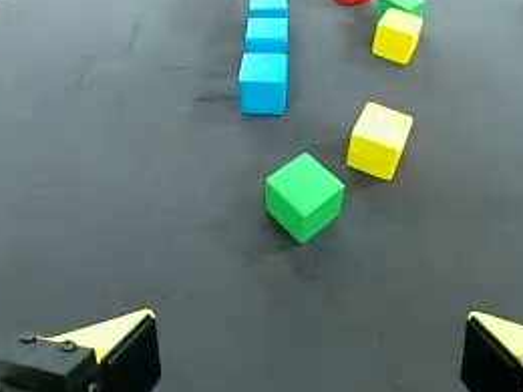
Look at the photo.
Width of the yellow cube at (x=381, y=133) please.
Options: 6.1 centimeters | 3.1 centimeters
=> 3.1 centimeters
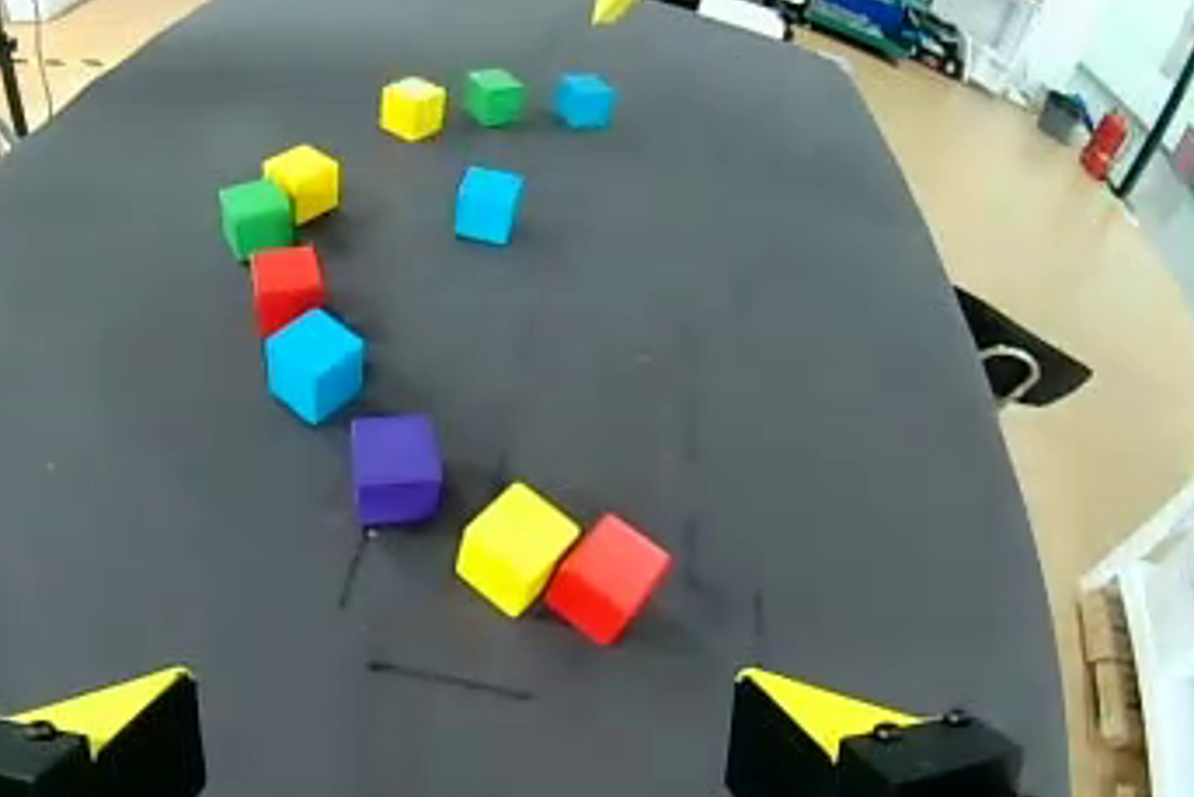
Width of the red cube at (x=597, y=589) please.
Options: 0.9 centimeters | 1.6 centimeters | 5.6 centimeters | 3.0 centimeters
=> 3.0 centimeters
